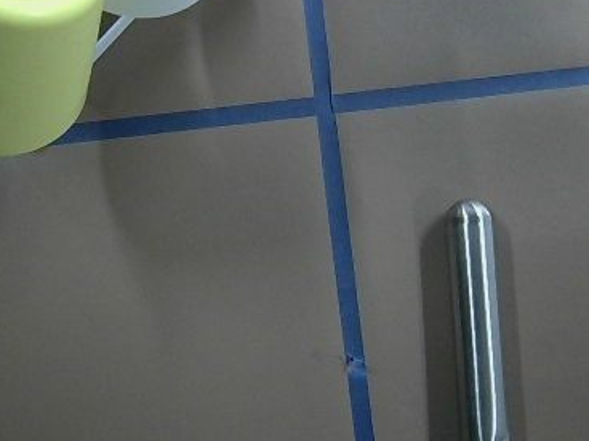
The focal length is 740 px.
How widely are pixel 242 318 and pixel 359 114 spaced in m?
0.120

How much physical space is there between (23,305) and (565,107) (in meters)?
0.294

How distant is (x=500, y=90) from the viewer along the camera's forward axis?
38.5 centimetres

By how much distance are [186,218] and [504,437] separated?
18.9cm

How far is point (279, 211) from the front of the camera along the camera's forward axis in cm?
37.8

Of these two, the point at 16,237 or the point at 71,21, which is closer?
the point at 71,21

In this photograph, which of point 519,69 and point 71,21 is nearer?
point 71,21

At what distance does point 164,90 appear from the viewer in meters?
0.373

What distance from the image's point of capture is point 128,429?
37.5 cm

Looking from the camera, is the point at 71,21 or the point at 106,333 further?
the point at 106,333

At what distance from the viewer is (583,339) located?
39.0 cm

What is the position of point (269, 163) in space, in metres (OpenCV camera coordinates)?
(-0.013, -0.029, 0.377)

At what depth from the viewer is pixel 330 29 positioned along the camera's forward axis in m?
0.378

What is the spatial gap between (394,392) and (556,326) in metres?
0.090

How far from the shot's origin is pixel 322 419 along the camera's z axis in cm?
38.2

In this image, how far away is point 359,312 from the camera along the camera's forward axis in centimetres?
38.2

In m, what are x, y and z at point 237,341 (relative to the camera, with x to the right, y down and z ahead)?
(-0.029, 0.061, 0.378)

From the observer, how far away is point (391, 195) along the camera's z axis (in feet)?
1.252

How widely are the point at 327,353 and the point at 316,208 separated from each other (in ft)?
0.243

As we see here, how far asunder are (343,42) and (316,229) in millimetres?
97

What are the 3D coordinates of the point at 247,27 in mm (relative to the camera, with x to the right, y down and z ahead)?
(-24, -98, 375)
